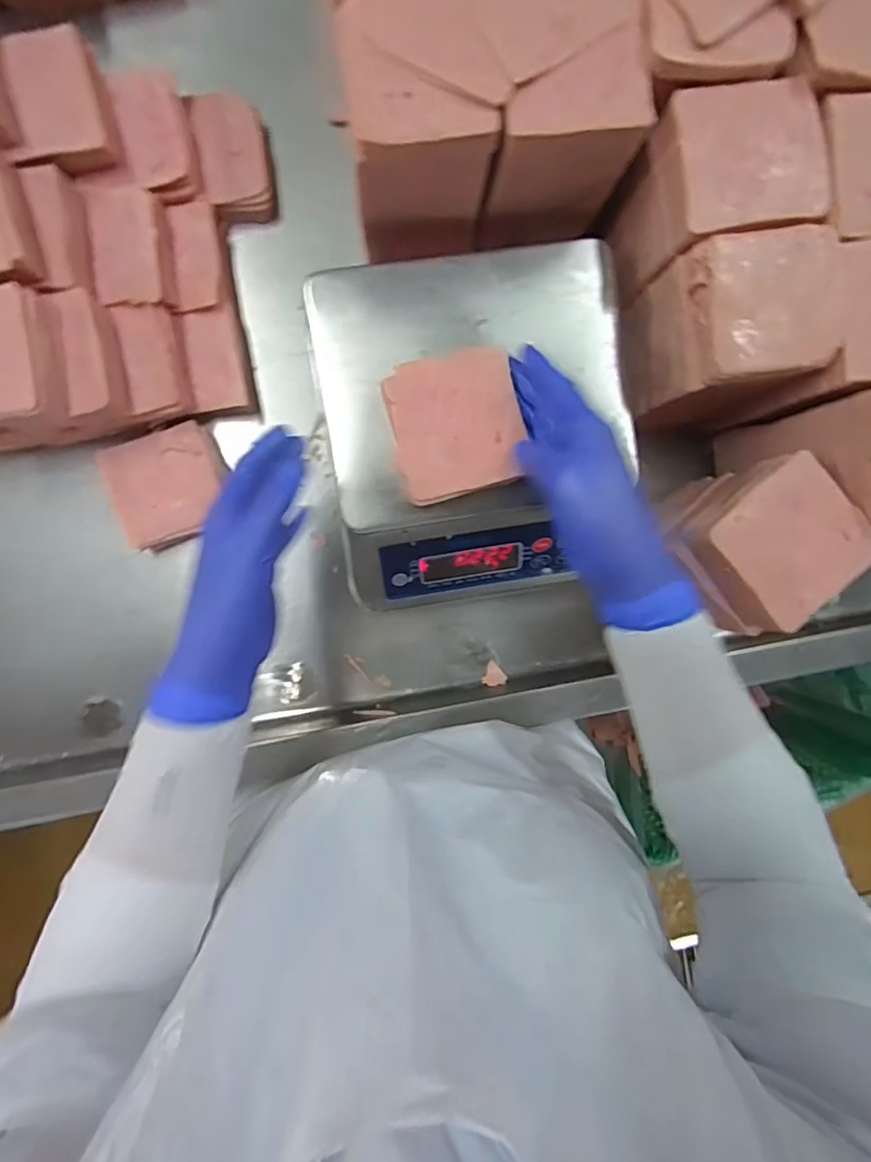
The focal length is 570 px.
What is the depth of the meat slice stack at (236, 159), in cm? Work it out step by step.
Endpoints: (220, 92), (248, 224)
Real size: about 11.7 cm
Apparent size = sqrt((248 - 220)^2 + (224 - 92)^2) = 135 px
Depth = focal length * real size / apparent size = 570 * 11.7 / 135 = 49.4 cm
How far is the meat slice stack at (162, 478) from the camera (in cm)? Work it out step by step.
Endpoints: (112, 506), (227, 468)
Real size: about 10.4 cm
Apparent size = sqrt((227 - 112)^2 + (506 - 468)^2) = 121 px
Depth = focal length * real size / apparent size = 570 * 10.4 / 121 = 49.0 cm
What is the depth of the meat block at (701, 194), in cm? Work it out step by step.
Endpoints: (607, 236), (826, 146)
Real size: about 17.1 cm
Apparent size = sqrt((826 - 607)^2 + (236 - 146)^2) = 237 px
Depth = focal length * real size / apparent size = 570 * 17.1 / 237 = 41.1 cm
